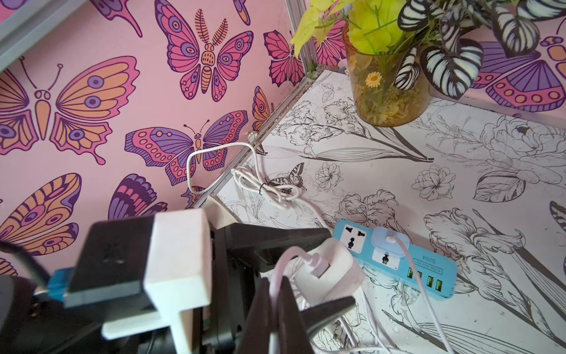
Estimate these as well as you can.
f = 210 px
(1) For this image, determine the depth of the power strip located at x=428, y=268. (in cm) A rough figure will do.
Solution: Somewhere near 29 cm.
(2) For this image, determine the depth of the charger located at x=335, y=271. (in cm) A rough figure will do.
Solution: Somewhere near 15 cm.
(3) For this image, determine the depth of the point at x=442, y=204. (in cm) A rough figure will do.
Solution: Somewhere near 35 cm.
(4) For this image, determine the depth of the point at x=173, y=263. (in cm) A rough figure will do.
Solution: Somewhere near 7 cm.
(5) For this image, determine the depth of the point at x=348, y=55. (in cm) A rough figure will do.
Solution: Somewhere near 36 cm.
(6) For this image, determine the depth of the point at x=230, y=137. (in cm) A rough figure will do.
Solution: Somewhere near 58 cm.
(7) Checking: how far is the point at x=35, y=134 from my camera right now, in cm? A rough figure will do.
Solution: It's 31 cm away.
